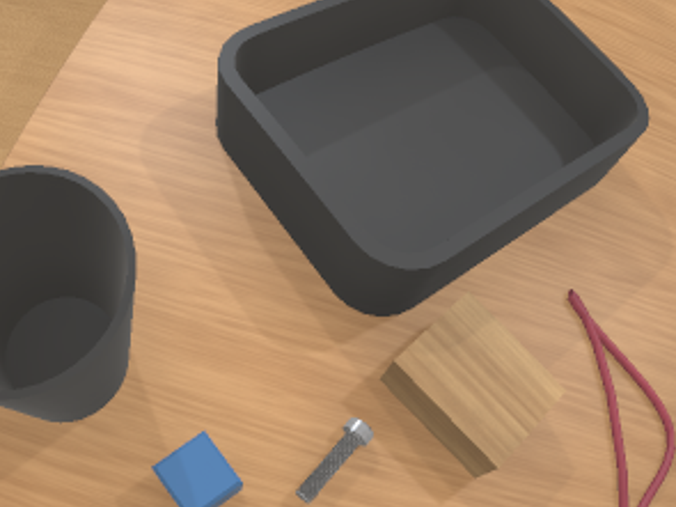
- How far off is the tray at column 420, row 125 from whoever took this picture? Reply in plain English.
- The estimated depth of the tray at column 420, row 125 from the camera is 14.0 inches.
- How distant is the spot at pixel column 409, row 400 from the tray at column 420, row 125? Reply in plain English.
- The distance of the tray at column 420, row 125 from the spot at pixel column 409, row 400 is about 6.0 inches.
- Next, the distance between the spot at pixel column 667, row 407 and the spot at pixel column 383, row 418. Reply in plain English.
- distance from the spot at pixel column 667, row 407 to the spot at pixel column 383, row 418 is roughly 5.9 inches
